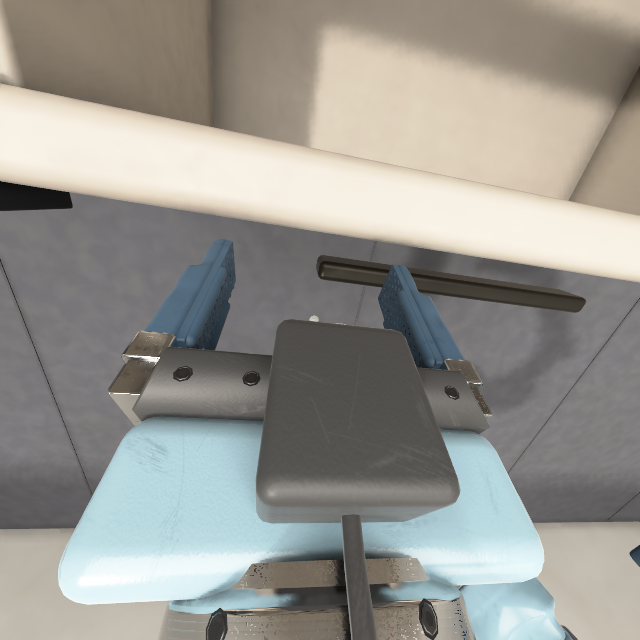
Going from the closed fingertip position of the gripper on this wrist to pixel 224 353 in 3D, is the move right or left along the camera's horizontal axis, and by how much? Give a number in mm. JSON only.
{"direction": "left", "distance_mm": 23}

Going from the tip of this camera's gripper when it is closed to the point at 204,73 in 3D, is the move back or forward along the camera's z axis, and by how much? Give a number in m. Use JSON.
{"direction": "forward", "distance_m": 0.176}

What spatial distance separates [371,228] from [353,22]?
0.426m

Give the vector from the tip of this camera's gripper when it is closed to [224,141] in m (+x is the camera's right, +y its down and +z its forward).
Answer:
(-0.040, -0.053, -0.041)

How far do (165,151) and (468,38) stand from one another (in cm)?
51.3

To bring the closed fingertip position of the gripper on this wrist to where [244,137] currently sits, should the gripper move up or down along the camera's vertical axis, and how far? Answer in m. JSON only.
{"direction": "up", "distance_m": 0.057}

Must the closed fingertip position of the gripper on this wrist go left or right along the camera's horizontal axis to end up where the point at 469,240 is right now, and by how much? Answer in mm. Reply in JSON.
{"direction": "right", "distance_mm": 92}

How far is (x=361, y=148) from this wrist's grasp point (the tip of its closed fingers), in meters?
0.373

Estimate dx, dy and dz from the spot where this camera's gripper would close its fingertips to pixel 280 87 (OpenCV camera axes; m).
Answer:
(-0.055, -0.321, 0.216)

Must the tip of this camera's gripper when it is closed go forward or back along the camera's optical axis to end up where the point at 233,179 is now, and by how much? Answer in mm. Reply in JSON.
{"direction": "back", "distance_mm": 35}

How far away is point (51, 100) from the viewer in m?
0.105

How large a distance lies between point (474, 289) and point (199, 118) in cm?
41.2

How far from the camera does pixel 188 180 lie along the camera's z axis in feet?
0.389

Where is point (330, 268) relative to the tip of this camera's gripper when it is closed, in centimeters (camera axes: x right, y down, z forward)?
(1.5, -2.1, 8.9)

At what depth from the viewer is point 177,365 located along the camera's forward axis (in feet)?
0.219

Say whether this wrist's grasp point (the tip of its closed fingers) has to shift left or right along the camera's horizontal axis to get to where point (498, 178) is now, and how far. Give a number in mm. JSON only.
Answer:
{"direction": "right", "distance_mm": 332}

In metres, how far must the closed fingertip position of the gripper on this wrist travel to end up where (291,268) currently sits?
0.441

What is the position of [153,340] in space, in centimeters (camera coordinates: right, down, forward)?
(-5.5, 0.7, 8.1)

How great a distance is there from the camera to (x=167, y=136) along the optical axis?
11.1 cm

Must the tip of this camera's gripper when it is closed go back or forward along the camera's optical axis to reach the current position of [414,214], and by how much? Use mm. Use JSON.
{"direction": "back", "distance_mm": 22}
